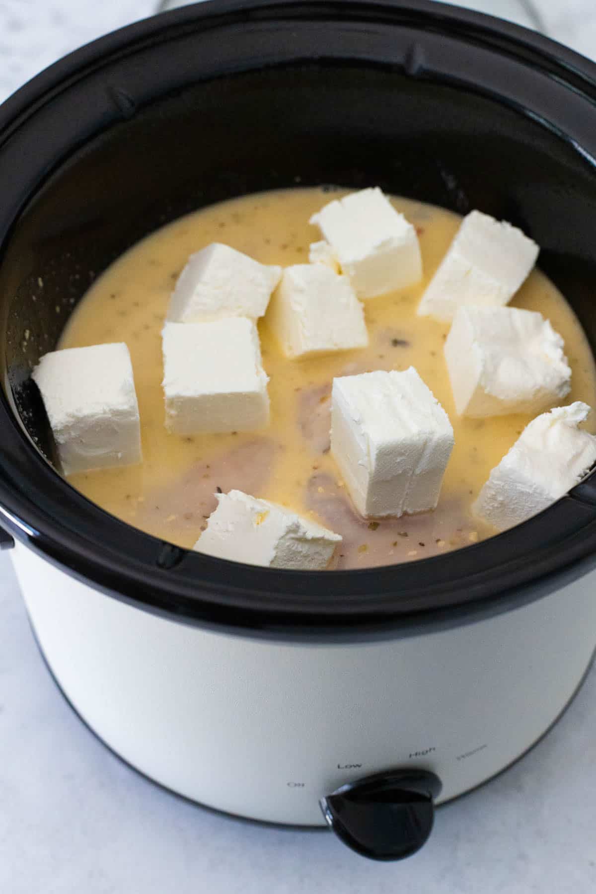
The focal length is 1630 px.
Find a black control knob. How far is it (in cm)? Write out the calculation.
Pixel: (384, 813)
Opposite edges: (330, 825), (440, 792)
Size in the image = √((440 − 330)² + (825 − 792)²) = 115 px
True size ≈ 4.0 cm
Distance = focal length × true size ÷ size in the image = 1630 × 4.0 ÷ 115 = 56.7 cm
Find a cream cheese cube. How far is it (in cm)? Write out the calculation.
Pixel: (389, 442)
Opposite edges: (373, 374), (407, 511)
Size in the image = √((407 − 373)² + (511 − 374)²) = 141 px
True size ≈ 5.0 cm
Distance = focal length × true size ÷ size in the image = 1630 × 5.0 ÷ 141 = 57.8 cm
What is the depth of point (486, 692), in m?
0.55
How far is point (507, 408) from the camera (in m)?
0.64
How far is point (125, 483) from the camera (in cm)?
62.5
